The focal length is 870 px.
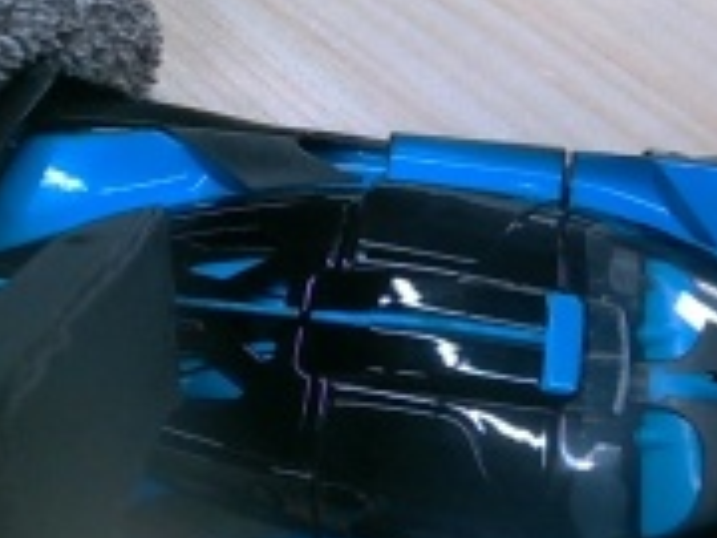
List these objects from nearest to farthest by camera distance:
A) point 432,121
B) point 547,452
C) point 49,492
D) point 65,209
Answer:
1. point 49,492
2. point 547,452
3. point 65,209
4. point 432,121

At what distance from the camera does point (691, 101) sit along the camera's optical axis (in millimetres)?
144

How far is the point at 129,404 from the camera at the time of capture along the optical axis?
0.259ft

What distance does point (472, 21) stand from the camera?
15.8 cm

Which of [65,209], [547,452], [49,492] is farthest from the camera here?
[65,209]

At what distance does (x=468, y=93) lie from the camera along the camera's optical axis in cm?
15.1

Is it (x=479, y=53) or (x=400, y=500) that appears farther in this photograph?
(x=479, y=53)

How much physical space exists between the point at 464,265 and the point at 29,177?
0.198ft

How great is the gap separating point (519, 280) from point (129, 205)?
0.169ft

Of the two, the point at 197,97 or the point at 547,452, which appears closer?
the point at 547,452

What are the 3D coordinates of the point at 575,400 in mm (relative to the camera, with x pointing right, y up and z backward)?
(24, -14, -93)

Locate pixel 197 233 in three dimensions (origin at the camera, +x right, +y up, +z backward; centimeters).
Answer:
(-2.0, 0.5, -11.2)

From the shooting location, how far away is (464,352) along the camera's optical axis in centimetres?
9.5

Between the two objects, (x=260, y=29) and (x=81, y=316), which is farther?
(x=260, y=29)

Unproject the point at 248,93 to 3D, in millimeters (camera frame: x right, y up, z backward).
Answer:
(-20, 32, -158)

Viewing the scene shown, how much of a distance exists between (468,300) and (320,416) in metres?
0.020

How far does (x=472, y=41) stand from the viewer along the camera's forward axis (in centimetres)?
15.6

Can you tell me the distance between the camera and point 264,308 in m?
0.100

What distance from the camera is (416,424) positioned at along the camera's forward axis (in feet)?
0.307

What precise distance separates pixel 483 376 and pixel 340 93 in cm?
7.7

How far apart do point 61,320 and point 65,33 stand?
66mm

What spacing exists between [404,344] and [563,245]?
0.078 ft

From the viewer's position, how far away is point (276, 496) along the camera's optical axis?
97 millimetres
